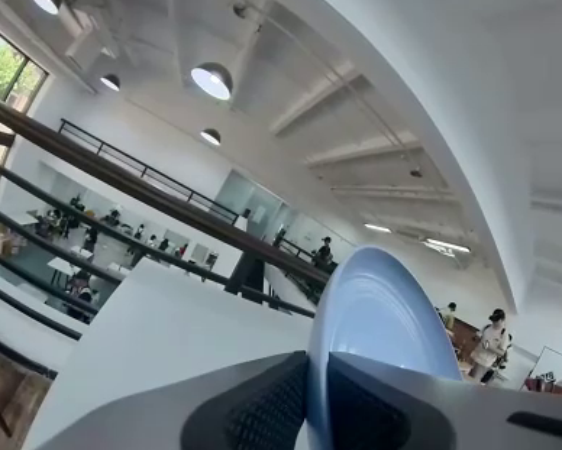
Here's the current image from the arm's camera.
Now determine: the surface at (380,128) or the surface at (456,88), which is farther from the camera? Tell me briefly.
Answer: Looks like the surface at (380,128).
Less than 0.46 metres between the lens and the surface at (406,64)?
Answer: no
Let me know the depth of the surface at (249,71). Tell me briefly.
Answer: Somewhere near 4.21 metres.
